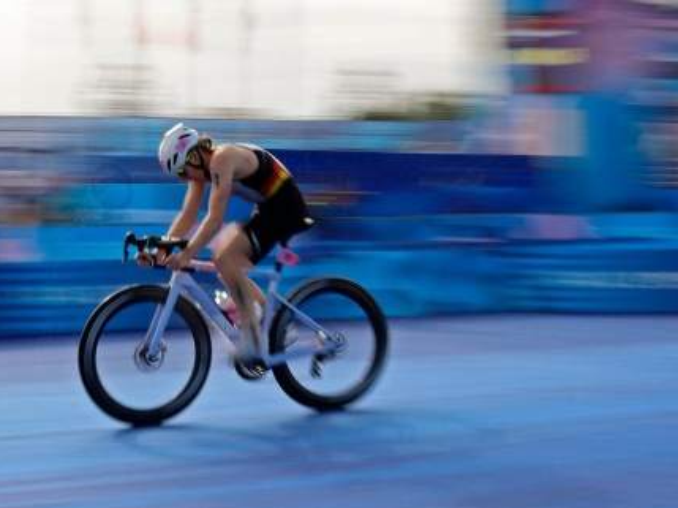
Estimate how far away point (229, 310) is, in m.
6.750
